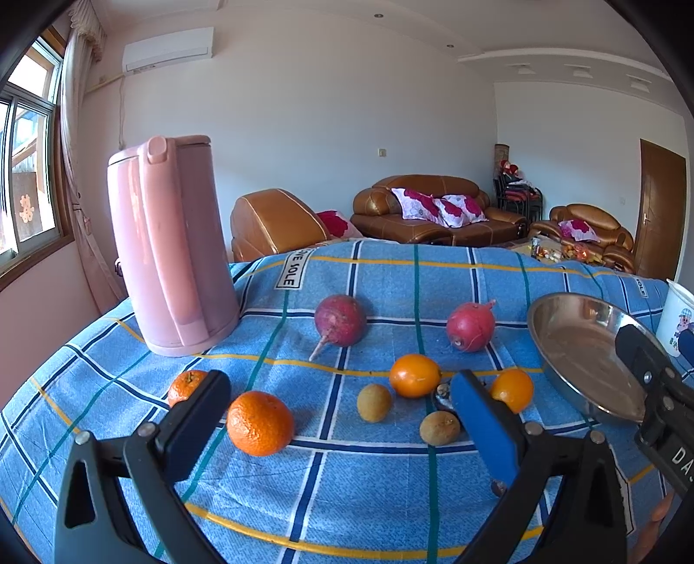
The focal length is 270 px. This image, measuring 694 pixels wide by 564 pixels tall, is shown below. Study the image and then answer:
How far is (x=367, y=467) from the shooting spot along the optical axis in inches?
5.86

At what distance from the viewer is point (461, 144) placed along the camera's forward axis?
3.005 meters

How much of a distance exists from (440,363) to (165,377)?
27.7cm

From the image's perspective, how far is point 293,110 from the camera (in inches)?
77.73

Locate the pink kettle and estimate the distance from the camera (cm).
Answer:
[169,247], 16.3 cm

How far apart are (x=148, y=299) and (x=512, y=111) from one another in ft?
16.650

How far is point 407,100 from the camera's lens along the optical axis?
7.926 feet

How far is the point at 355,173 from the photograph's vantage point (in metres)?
2.506

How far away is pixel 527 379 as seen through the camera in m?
0.165

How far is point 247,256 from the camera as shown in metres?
1.596

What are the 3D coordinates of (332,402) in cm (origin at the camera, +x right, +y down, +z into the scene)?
(-0.6, 8.5, 20.2)

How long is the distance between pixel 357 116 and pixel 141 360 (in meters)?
2.821

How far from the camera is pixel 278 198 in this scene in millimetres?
1266

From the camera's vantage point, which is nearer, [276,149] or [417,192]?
[276,149]

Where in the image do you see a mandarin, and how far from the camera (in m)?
[260, 423], 0.147 m

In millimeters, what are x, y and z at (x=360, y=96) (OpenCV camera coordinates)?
(222, -2084, 2179)

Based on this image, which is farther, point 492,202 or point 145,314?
point 492,202

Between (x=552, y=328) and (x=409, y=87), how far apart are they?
10.970 feet

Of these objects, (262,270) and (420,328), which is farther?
(262,270)
